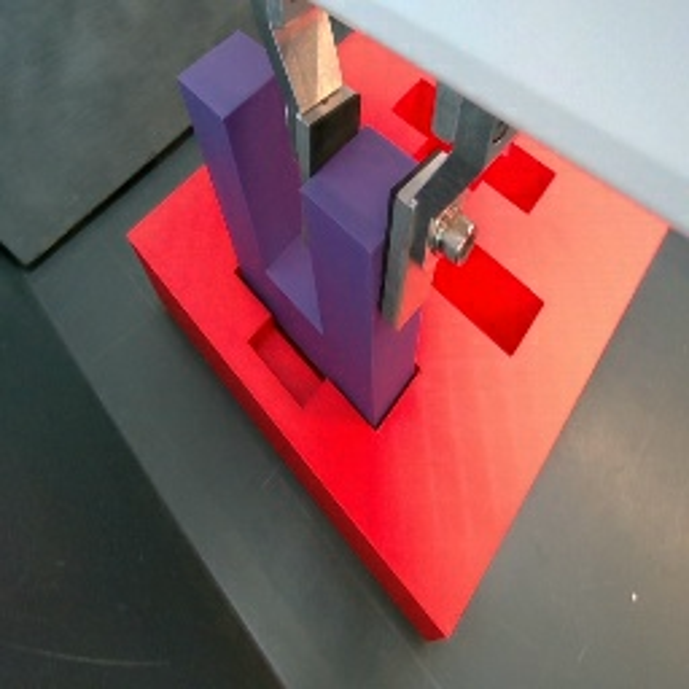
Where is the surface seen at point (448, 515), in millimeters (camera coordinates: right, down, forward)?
(48, 54, 181)

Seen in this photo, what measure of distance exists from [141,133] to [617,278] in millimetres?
339

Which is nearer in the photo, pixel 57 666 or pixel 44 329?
pixel 57 666

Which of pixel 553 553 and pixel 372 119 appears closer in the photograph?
pixel 553 553

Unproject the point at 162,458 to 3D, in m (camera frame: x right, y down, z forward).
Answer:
(-0.103, 0.050, 0.248)

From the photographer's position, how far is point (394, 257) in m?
0.12

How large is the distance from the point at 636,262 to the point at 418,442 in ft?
0.48

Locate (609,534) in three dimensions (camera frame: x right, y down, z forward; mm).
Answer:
(148, 76, 226)

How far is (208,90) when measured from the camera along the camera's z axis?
0.516ft

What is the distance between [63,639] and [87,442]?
0.345 ft

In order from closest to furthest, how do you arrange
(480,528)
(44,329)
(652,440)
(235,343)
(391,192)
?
1. (391,192)
2. (480,528)
3. (235,343)
4. (652,440)
5. (44,329)

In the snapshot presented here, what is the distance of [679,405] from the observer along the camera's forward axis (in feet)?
0.83

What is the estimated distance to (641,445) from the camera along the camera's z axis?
244 mm

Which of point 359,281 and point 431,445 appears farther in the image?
point 431,445

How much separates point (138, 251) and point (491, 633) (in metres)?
0.24

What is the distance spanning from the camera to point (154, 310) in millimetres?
288

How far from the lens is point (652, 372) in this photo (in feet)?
0.86

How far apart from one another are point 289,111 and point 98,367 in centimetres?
20.9

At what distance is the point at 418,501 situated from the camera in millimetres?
184

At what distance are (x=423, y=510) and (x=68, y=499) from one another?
154 mm

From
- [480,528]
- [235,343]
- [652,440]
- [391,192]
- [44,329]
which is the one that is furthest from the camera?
[44,329]

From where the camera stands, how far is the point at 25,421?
0.19m

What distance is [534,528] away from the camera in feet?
0.75
